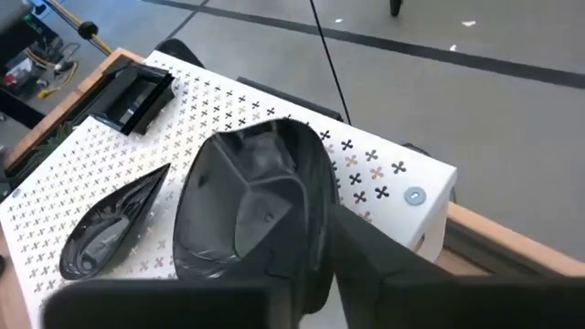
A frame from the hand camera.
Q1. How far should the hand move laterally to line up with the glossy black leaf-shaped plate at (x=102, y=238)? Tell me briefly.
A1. Estimate: 13.6 cm left.

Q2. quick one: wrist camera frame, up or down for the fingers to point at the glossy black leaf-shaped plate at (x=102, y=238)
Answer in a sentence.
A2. I'd say down.

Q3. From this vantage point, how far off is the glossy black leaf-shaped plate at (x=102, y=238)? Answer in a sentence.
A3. The depth is 19.6 cm.

